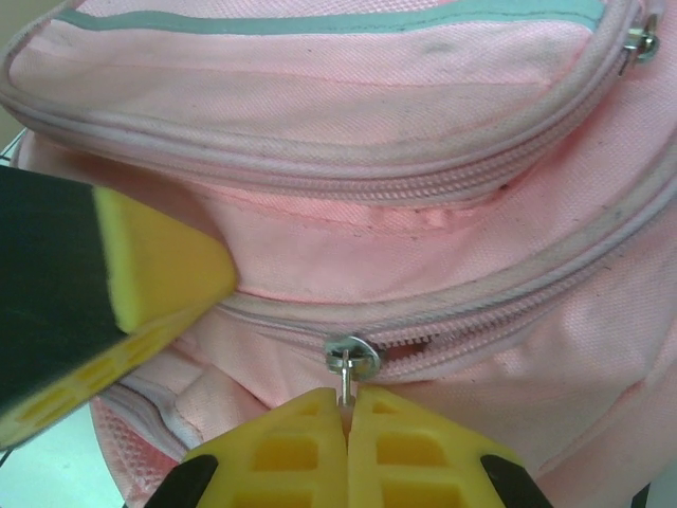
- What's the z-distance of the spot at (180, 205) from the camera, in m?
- 0.124 m
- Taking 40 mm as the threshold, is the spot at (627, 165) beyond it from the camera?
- Yes
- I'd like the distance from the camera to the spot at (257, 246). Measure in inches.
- 4.6 in
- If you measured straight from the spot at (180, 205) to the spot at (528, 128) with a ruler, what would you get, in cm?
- 9.6 cm
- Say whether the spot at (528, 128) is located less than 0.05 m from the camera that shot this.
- No
